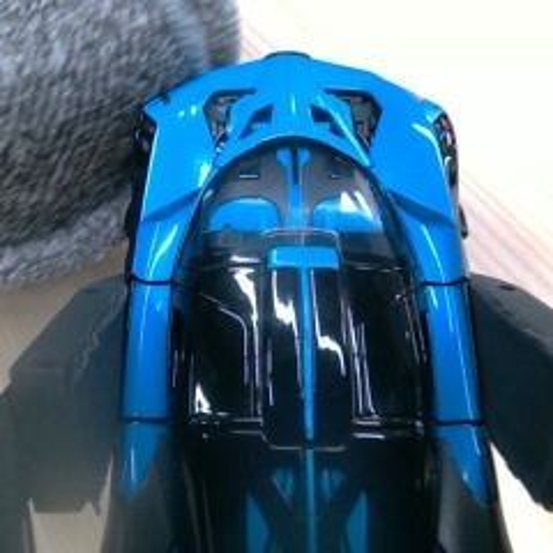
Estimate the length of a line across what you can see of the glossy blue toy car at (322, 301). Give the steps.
Physical size ≈ 5.4 cm
Edges: (130, 301), (466, 301)
Size in the image = 466 - 130 = 336 px
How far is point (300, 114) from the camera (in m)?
0.092
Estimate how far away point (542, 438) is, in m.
0.065
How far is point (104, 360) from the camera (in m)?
0.072
